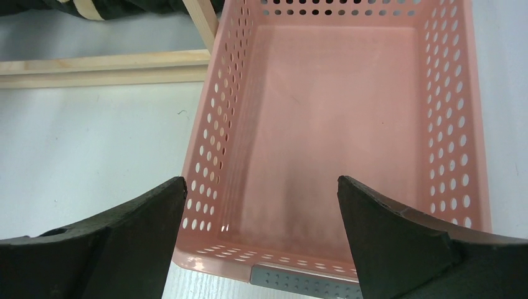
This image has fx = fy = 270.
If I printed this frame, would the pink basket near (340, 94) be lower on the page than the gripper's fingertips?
no
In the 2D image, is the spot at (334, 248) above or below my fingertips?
below
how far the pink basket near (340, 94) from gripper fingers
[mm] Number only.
188
